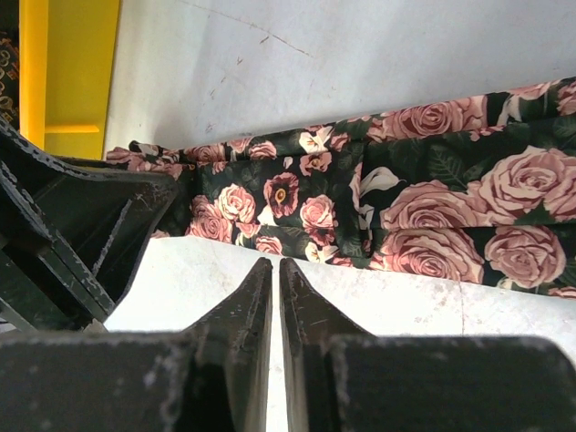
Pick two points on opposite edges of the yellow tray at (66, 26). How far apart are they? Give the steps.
True size ≈ 6.0 cm
Opposite edges: (20, 79), (110, 79)
Size in the image = 110 - 20 = 90 px
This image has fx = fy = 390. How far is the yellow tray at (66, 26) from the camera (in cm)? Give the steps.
Depth = focal length * true size / size in the image = 390 * 6.0 / 90 = 26.0 cm
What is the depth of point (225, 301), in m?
0.10
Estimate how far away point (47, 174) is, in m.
0.14
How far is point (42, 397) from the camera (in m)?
0.03
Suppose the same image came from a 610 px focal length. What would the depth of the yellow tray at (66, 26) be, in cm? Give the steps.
Depth = focal length * true size / size in the image = 610 * 6.0 / 90 = 40.7 cm
